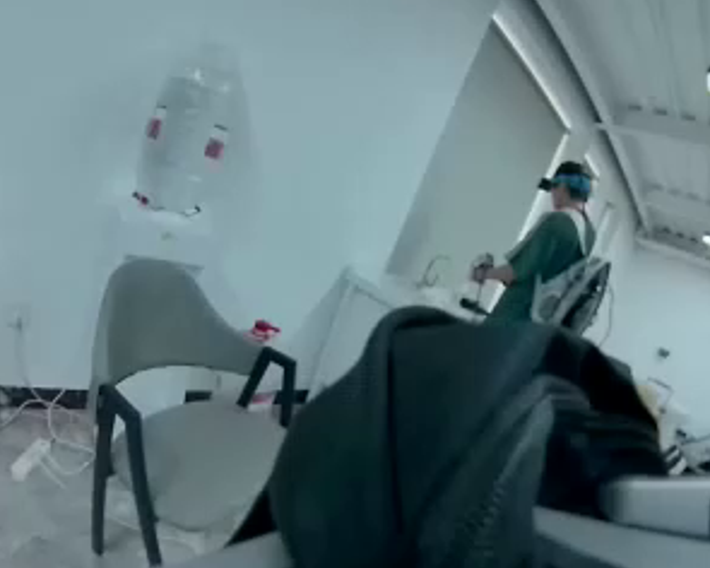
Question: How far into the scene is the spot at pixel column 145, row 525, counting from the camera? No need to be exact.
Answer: 23 inches

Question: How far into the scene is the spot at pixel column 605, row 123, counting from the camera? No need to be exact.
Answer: 104 inches

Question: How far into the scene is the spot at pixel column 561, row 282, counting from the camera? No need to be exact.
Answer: 58 inches

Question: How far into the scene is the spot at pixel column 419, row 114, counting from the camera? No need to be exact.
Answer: 70 inches

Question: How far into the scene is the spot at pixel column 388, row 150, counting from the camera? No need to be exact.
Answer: 69 inches

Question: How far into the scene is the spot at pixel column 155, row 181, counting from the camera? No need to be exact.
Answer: 42 inches

